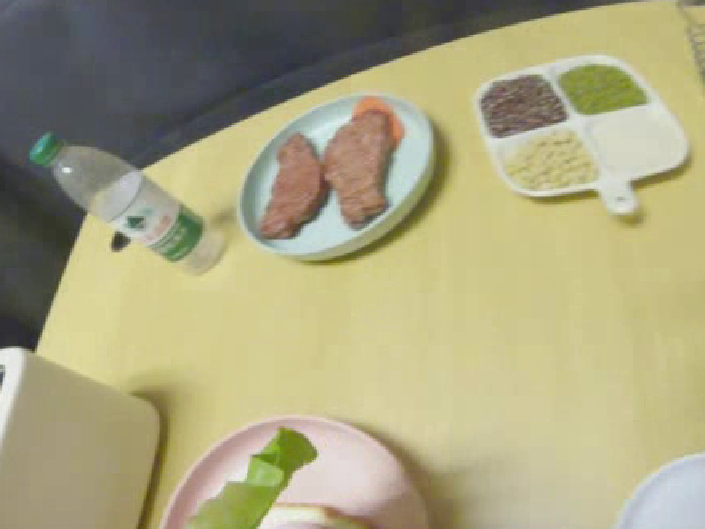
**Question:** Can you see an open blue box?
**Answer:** No.

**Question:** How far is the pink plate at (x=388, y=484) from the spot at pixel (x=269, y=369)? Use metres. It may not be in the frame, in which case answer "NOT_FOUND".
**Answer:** 0.166

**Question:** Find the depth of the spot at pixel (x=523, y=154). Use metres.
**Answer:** 0.403

